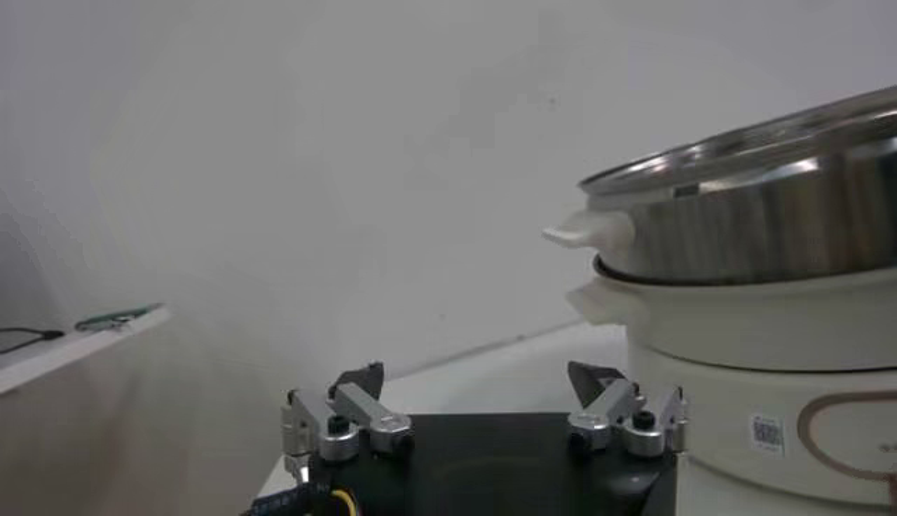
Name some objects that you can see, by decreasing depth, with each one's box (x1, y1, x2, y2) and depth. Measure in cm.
green object: [74, 303, 163, 332]; 50.4 cm
white electric cooker: [545, 87, 897, 515]; 25.7 cm
metal steamer pot: [545, 87, 897, 286]; 23.2 cm

